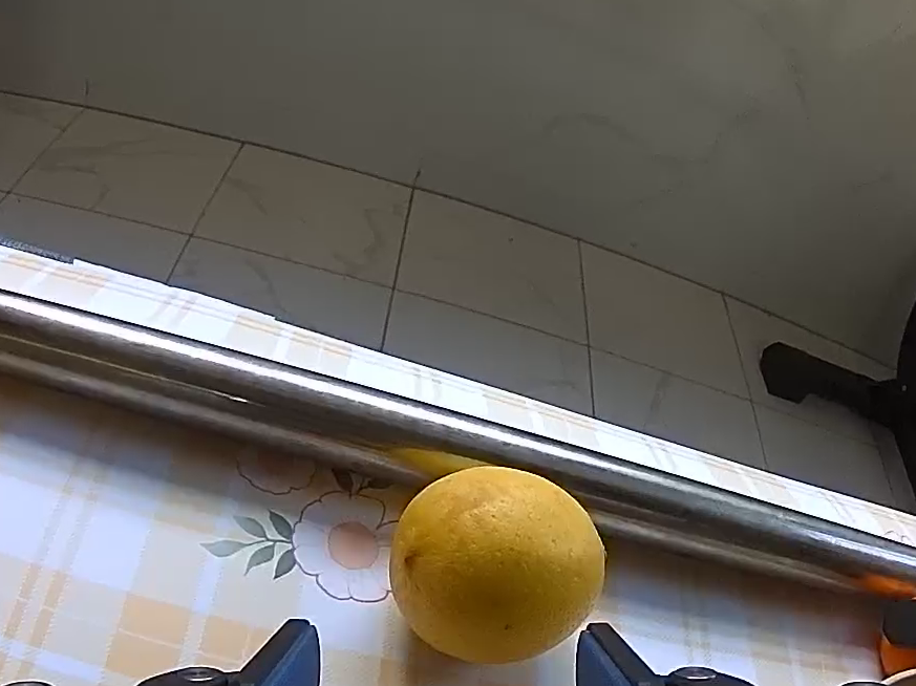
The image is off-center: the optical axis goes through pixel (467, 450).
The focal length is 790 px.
What are the coordinates, in inches, of the lemon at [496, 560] in a camera-centered frame with axes x right, y down, z forward? Answer: (0.5, 1.1, 7.7)
What are the camera-frame x, y, z coordinates of the long shiny steel tube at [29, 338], in inches? The axes are x right, y down, z forward. Answer: (-5.2, -1.5, 8.9)
